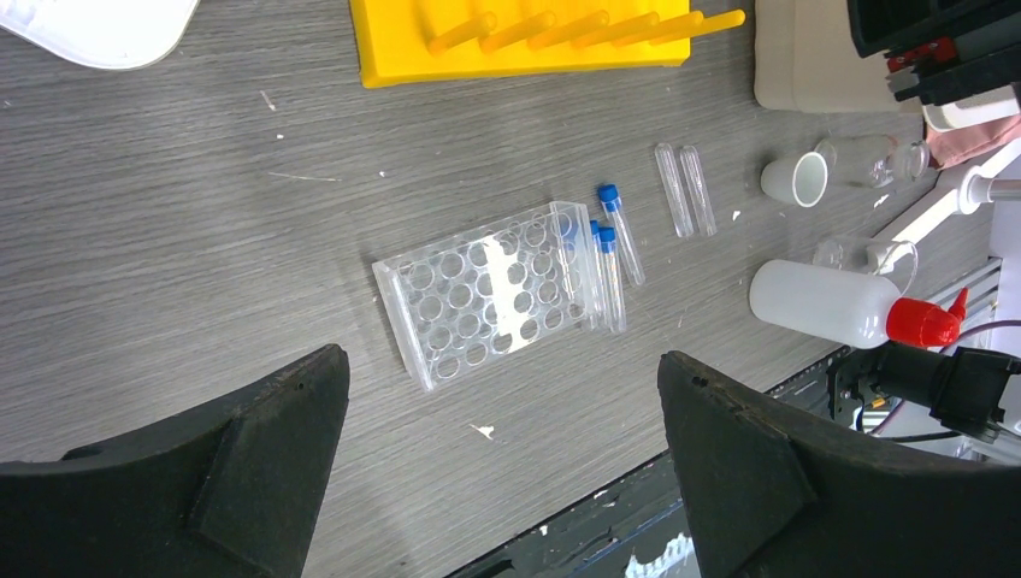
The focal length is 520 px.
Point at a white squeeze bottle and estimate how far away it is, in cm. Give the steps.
Pixel: (842, 306)
Opposite edges: (850, 345), (861, 274)
Span in the image = √((861 - 850)² + (345 - 274)²) = 72 px
Real span ≈ 5.7 cm
Distance from the camera = focal length × real span / span in the image = 520 × 5.7 / 72 = 41.2 cm
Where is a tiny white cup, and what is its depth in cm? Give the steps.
Pixel: (796, 175)
Opposite edges: (761, 179), (827, 179)
Span in the image = 827 - 761 = 66 px
Real span ≈ 5.4 cm
Distance from the camera = focal length × real span / span in the image = 520 × 5.4 / 66 = 42.5 cm
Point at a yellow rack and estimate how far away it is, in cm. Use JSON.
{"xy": [426, 39], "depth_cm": 27.8}
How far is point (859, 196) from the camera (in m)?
0.54
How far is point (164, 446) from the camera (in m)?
0.08
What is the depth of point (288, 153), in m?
0.27
